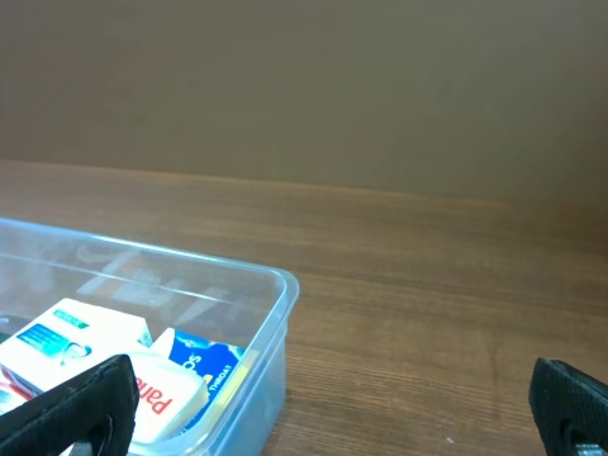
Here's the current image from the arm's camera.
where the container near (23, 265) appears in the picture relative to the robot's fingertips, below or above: above
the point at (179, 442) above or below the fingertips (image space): below
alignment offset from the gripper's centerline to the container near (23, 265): left: 266 mm and down: 97 mm
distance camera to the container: 335 mm
